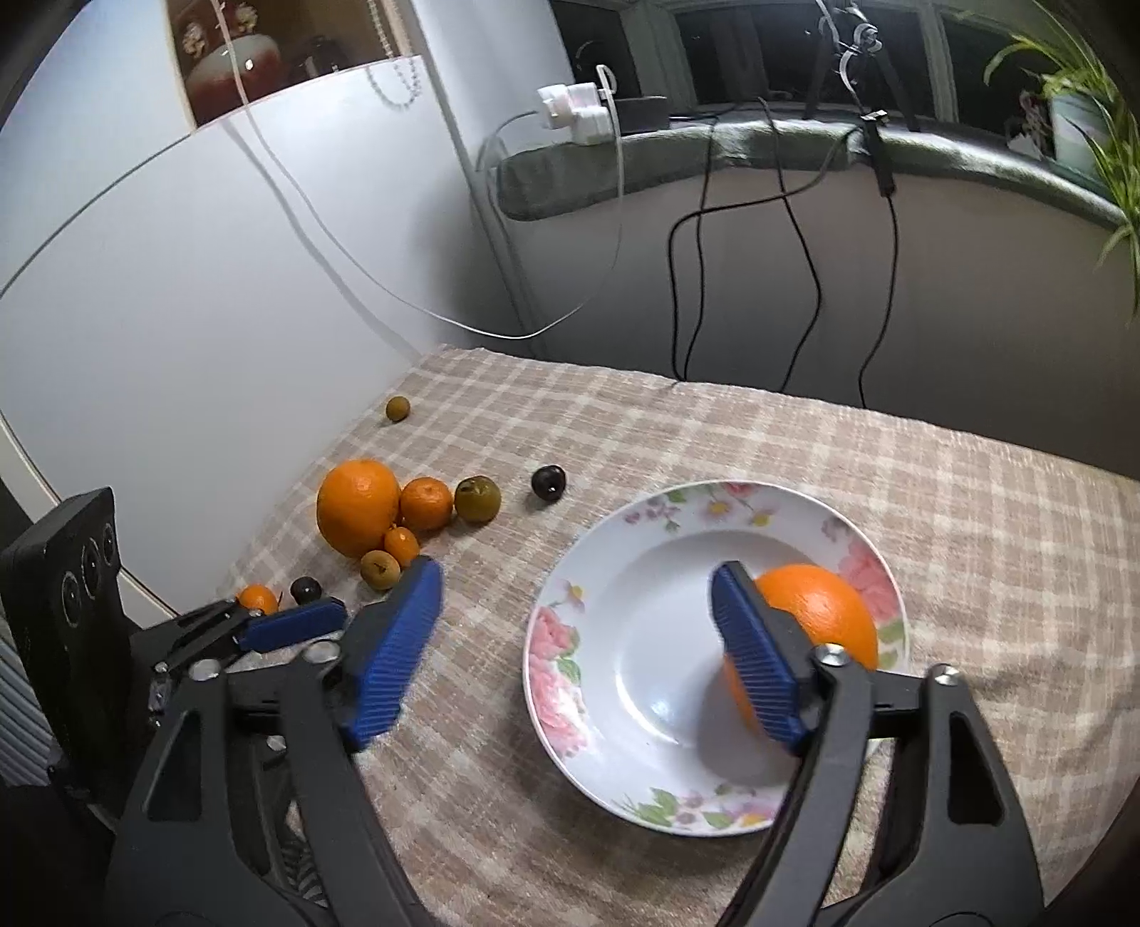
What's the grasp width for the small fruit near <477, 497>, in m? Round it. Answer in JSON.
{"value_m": 0.03}
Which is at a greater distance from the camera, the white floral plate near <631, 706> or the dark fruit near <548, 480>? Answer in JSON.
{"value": "dark fruit"}
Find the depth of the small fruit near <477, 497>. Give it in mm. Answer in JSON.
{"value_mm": 295}
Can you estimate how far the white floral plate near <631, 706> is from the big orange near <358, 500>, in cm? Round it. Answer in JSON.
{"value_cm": 22}
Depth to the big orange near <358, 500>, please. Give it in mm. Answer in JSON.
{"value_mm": 273}
